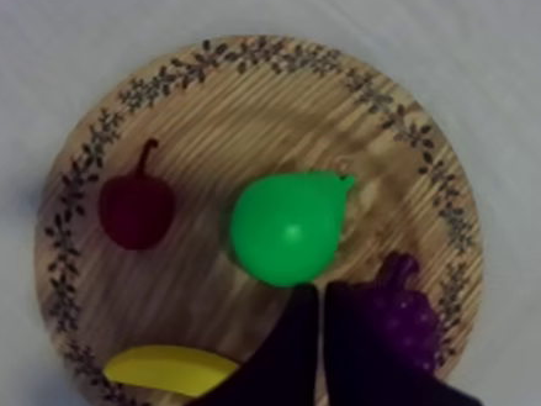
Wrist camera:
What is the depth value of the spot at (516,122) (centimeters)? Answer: about 35.4 cm
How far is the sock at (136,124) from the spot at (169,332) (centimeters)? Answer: no sock in this image
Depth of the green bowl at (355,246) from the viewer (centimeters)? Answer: not found
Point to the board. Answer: (256,56)
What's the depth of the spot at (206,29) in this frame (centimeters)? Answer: about 33.5 cm
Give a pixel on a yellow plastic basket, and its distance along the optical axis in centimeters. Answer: no yellow plastic basket visible
